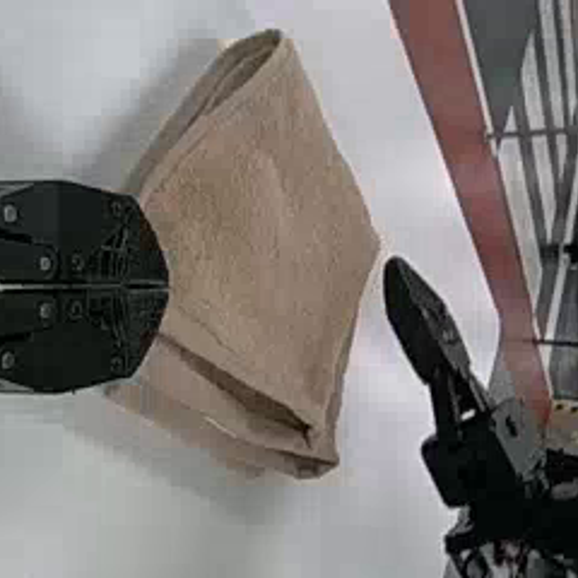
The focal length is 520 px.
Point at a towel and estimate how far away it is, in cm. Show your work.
Position in the image: (244, 186)
Opposite edges: (231, 462), (270, 33)
Size in pixels = sqrt((270 - 231)**2 + (462 - 33)**2) = 431 px
Physical size ~ 24.8 cm
Depth = focal length * physical size / size in pixels = 520 * 24.8 / 431 = 29.9 cm
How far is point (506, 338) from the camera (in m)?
4.275
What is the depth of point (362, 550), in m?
0.499
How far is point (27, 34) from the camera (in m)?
0.207
